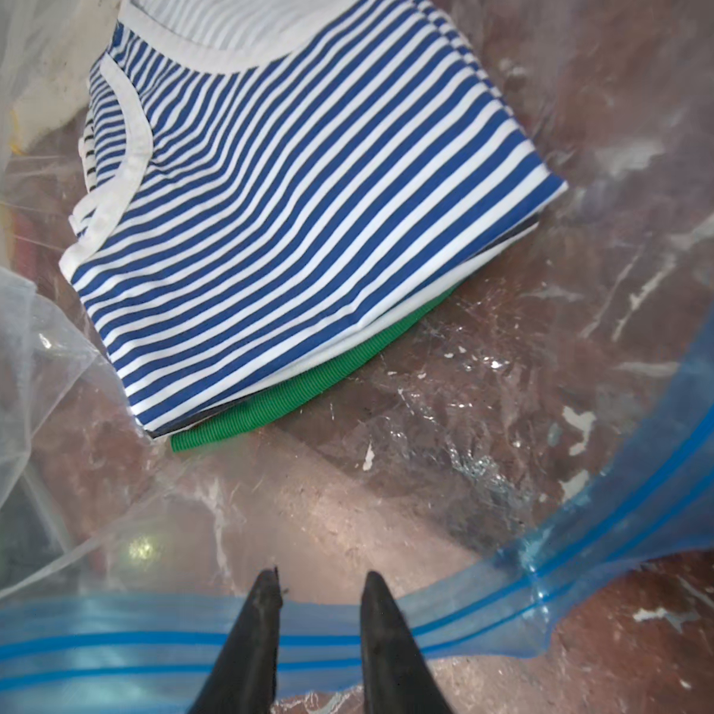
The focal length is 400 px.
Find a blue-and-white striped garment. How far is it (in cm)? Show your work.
Location: (318, 182)
Edge pixels: (64, 270), (479, 65)
Size in the image = √((479 - 64)² + (270 - 65)²) = 463 px
Real size ≈ 20.9 cm
Depth = focal length · real size / size in the image = 400 · 20.9 / 463 = 18.1 cm
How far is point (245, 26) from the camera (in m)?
0.208
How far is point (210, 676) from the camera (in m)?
0.065
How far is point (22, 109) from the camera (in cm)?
42.7
